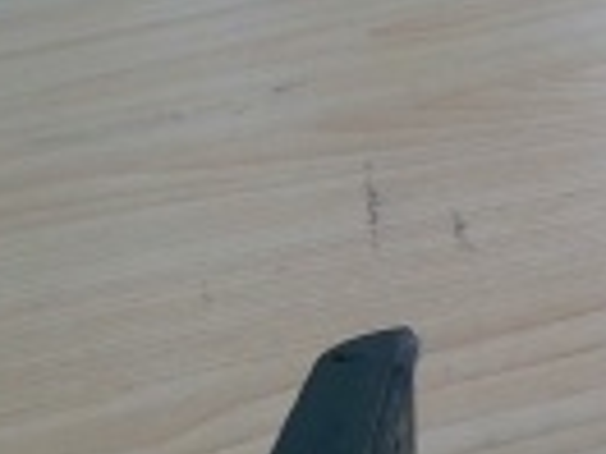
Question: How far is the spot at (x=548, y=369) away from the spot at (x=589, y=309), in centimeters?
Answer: From the spot at (x=548, y=369) to the spot at (x=589, y=309) it is 2.0 centimeters.

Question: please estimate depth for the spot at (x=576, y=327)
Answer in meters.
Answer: The spot at (x=576, y=327) lies at roughly 0.209 meters from the camera.

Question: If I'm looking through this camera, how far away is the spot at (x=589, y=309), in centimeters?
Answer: Looking through the camera, the spot at (x=589, y=309) is about 21.2 centimeters away.

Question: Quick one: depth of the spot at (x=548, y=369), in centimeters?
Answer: Relative to the camera, the spot at (x=548, y=369) sits at a depth of 20.1 centimeters.

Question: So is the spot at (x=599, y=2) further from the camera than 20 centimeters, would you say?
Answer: yes

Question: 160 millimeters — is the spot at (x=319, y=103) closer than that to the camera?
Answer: no

